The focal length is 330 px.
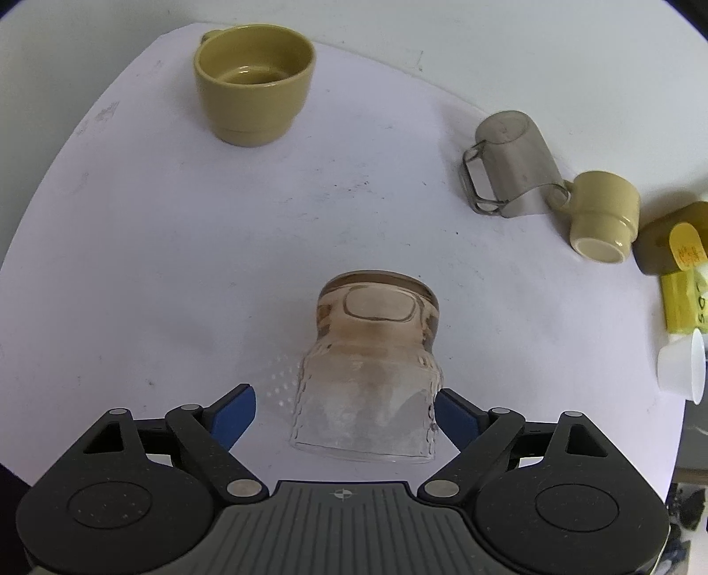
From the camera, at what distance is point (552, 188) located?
239 mm

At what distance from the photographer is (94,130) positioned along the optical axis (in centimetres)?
19.7

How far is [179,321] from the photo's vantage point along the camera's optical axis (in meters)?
0.194

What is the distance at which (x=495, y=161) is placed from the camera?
24.5 centimetres

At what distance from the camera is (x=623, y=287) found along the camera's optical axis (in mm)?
317

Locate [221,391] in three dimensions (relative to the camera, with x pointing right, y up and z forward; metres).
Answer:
(-0.078, -0.050, 0.192)

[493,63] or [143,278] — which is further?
[493,63]

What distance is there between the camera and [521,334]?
0.834ft

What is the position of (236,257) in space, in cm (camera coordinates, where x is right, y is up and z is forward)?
(-7.4, 3.7, 21.1)

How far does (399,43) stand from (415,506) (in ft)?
1.236

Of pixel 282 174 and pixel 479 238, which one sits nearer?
pixel 282 174

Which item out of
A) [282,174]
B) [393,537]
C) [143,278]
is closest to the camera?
[393,537]

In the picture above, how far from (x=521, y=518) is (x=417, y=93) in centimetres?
35.7

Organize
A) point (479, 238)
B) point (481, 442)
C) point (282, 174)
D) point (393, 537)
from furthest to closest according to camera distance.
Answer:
1. point (479, 238)
2. point (282, 174)
3. point (481, 442)
4. point (393, 537)

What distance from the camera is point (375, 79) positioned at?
27.3 centimetres

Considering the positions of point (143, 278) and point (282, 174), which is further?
point (282, 174)

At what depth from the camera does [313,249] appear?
0.733 ft

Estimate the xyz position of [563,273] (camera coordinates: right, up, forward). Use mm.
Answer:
(226, 40, 284)

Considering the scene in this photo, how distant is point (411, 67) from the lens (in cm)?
28.1

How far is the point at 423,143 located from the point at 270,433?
0.270m

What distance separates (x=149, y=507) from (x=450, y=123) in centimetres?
35.9

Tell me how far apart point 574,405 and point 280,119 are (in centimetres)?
36.5

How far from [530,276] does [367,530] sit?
286mm
